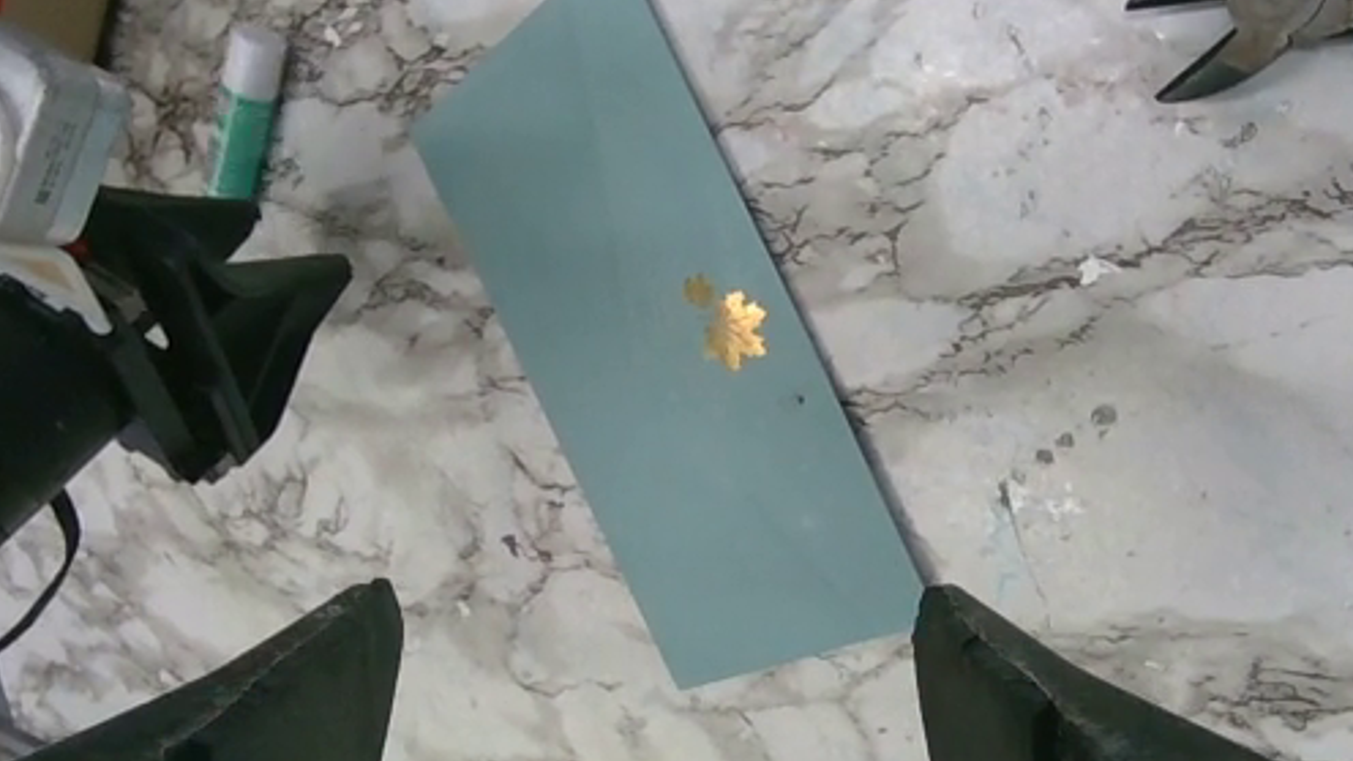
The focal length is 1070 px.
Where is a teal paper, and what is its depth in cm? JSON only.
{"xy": [574, 165], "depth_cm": 34.0}
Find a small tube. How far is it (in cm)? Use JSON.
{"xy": [246, 96], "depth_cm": 40.1}
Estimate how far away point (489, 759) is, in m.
0.457
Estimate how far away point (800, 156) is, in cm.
30.0
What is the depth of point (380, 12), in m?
0.369
